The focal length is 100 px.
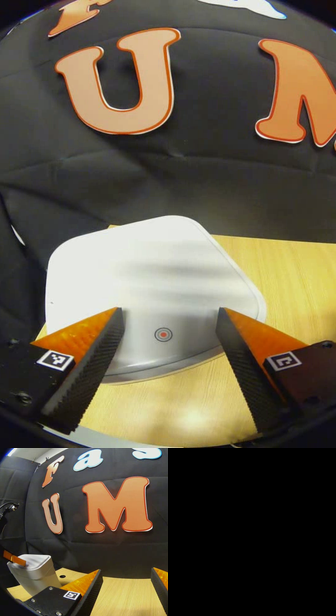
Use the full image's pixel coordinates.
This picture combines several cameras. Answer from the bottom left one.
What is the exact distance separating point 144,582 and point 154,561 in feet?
0.580

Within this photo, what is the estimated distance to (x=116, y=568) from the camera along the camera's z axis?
539 millimetres

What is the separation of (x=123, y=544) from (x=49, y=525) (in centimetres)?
57.2

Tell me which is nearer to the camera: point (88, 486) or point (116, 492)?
point (116, 492)

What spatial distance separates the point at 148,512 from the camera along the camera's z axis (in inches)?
14.25

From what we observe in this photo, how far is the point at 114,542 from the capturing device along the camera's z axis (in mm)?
487

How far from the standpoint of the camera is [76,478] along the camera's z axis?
0.560m

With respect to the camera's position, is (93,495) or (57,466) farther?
(57,466)

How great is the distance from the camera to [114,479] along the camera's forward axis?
0.424 metres

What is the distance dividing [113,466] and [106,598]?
0.796 metres

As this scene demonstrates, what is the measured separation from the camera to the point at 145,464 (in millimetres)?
317

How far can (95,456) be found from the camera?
48.0cm

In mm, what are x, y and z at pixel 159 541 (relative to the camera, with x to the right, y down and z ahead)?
(347, 60, 362)

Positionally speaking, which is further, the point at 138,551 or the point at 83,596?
the point at 138,551

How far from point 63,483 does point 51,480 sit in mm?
193

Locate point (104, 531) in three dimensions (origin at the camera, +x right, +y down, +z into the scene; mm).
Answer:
(104, -3, 502)

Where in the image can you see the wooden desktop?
[125,603]

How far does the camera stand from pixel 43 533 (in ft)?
2.722
